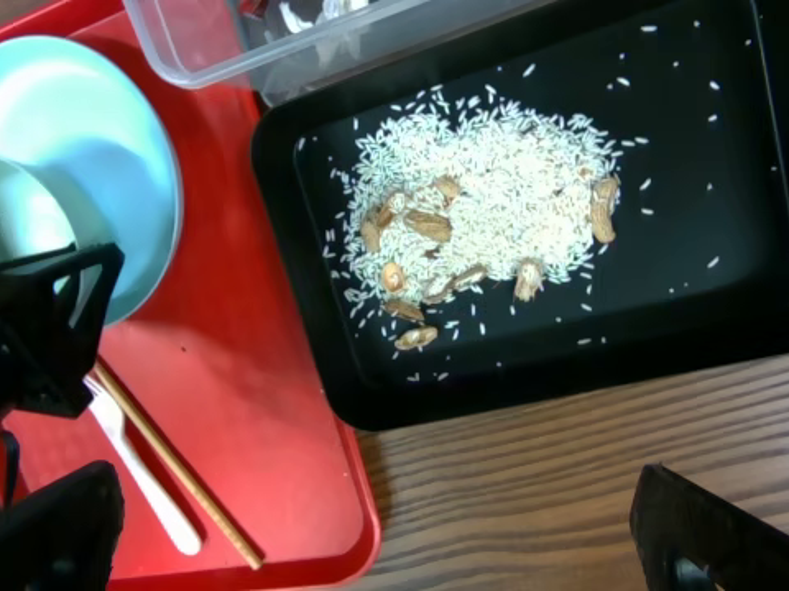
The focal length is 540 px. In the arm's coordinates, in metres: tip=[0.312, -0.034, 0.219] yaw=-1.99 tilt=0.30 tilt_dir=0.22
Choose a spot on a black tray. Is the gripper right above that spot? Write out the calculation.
Black tray: at (784, 297)
Going straight down, the gripper lands at: (448, 283)
Gap right in the image ≈ 0.176 m
Gap up in the image ≈ -0.002 m
Image right, in the arm's axes = (cos(yaw), sin(yaw)) = (cos(-1.99), sin(-1.99)) = (-0.407, -0.913)
Image up, in the arm's axes = (-sin(yaw), cos(yaw)) = (0.913, -0.407)
Move = gap right * image right + gap up * image up = 0.176 * (-0.407, -0.913) + (-0.002) * (0.913, -0.407) = (-0.073, -0.160) m
Goal = tip + move = (0.312, -0.034) + (-0.073, -0.160) = (0.239, -0.194) m
Distance to move = sqrt((-0.073)^2 + (-0.160)^2) = 0.176 m
Lined up (within 0.02 m)? 0.176 >= 0.02, so no
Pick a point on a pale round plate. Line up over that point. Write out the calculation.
Pale round plate: at (46, 109)
Going straight down, the gripper lands at: (448, 283)
Gap right in the image ≈ -0.263 m
Gap up in the image ≈ 0.105 m
Image right, in the arm's axes = (cos(yaw), sin(yaw)) = (cos(-1.99), sin(-1.99)) = (-0.407, -0.913)
Image up, in the arm's axes = (-sin(yaw), cos(yaw)) = (0.913, -0.407)
Move = gap right * image right + gap up * image up = -0.263 * (-0.407, -0.913) + 0.105 * (0.913, -0.407) = (0.203, 0.197) m
Goal = tip + move = (0.312, -0.034) + (0.203, 0.197) = (0.515, 0.163) m
Distance to move = sqrt(0.203^2 + 0.197^2) = 0.283 m
Lined up before the move (within 0.02 m)? 0.283 >= 0.02, so no
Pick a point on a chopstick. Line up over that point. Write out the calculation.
Chopstick: at (109, 383)
Going straight down, the gripper lands at: (448, 283)
Gap right in the image ≈ -0.235 m
Gap up in the image ≈ -0.081 m
Image right, in the arm's axes = (cos(yaw), sin(yaw)) = (cos(-1.99), sin(-1.99)) = (-0.407, -0.913)
Image up, in the arm's axes = (-sin(yaw), cos(yaw)) = (0.913, -0.407)
Move = gap right * image right + gap up * image up = -0.235 * (-0.407, -0.913) + (-0.081) * (0.913, -0.407) = (0.022, 0.248) m
Goal = tip + move = (0.312, -0.034) + (0.022, 0.248) = (0.334, 0.214) m
Distance to move = sqrt(0.022^2 + 0.248^2) = 0.249 m
Lined up before the move (within 0.02 m)? 0.249 >= 0.02, so no
